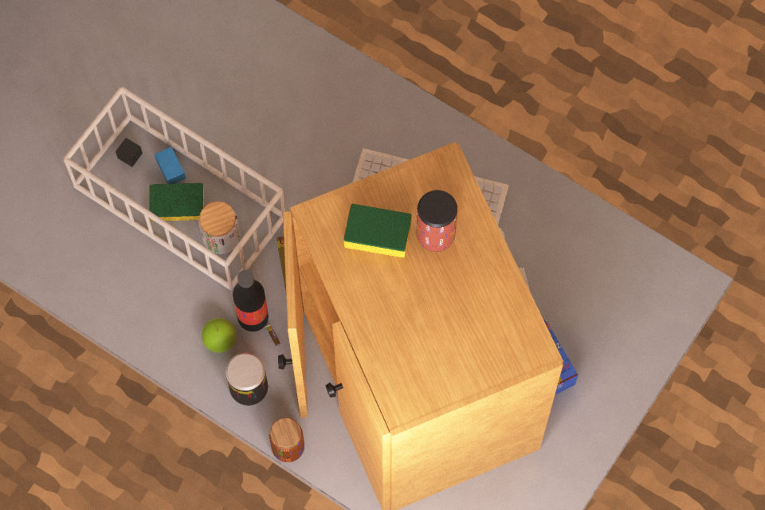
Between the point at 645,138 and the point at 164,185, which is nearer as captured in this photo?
the point at 164,185

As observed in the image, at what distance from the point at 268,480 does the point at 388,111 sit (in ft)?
3.387

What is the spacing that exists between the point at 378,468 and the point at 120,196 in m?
0.762

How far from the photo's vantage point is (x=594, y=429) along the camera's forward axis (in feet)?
12.870

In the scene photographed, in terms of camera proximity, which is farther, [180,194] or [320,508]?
[320,508]

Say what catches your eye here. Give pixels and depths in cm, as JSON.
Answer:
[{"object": "can", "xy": [436, 221], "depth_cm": 335.7}]

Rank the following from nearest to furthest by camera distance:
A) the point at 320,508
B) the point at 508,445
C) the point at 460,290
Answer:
the point at 460,290 < the point at 508,445 < the point at 320,508

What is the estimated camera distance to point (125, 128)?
4.140 m

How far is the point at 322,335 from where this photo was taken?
3978 mm

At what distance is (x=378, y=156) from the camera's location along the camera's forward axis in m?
4.100

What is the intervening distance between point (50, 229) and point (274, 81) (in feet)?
1.776

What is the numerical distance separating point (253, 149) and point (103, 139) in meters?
0.301

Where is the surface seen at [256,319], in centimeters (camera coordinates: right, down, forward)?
(-24.1, 12.4, 393.0)

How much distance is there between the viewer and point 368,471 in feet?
12.556

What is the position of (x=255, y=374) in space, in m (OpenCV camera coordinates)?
(-0.238, 0.224, 3.847)

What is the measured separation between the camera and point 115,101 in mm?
4008

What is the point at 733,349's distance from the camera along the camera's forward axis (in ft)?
15.873

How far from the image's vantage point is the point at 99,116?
13.098 feet
